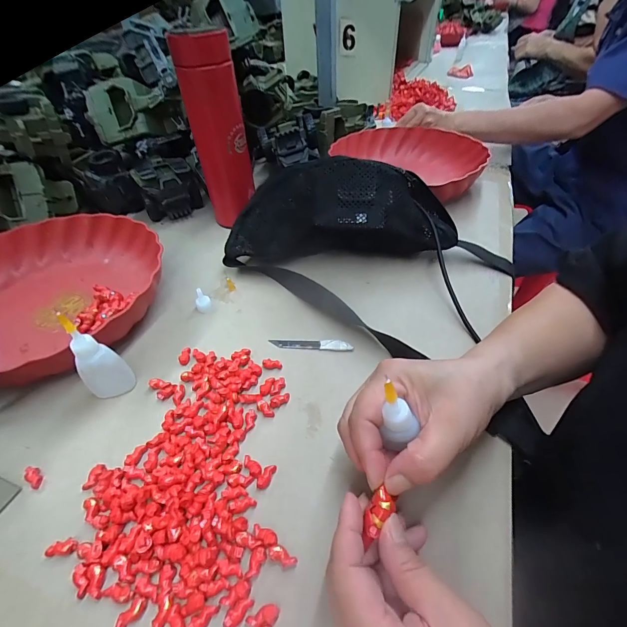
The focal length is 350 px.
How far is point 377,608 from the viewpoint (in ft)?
0.51

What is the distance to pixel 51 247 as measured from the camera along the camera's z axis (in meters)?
0.45

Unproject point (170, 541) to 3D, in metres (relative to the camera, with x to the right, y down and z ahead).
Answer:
(-0.090, 0.143, 0.218)

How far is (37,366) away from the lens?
0.28m

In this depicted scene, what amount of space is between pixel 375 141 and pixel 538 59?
116.7 cm

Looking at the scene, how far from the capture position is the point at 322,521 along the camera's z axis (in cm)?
23.4

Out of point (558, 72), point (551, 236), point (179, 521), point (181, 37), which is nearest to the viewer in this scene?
point (179, 521)

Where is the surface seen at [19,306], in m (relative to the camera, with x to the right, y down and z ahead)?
(-0.334, -0.008, 0.395)

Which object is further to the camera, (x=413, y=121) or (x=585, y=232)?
(x=585, y=232)

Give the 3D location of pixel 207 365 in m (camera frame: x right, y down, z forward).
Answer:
(-0.098, 0.048, 0.322)

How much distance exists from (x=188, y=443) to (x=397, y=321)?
22.5 cm

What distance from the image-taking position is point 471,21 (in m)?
1.85

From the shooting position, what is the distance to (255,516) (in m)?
0.24

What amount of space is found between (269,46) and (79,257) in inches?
61.19

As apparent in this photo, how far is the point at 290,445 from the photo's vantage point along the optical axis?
0.896 ft

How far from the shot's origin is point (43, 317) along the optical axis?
1.257ft

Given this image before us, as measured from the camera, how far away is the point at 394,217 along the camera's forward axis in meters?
0.38

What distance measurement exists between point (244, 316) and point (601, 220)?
0.85m

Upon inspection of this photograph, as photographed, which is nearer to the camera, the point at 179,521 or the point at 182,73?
the point at 179,521

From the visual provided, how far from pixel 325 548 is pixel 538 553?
12.8 centimetres

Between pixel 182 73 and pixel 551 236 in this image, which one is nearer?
pixel 182 73

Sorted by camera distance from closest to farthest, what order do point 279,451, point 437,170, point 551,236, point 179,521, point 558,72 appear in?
point 179,521
point 279,451
point 437,170
point 551,236
point 558,72

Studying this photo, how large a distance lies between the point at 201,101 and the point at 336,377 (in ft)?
1.17
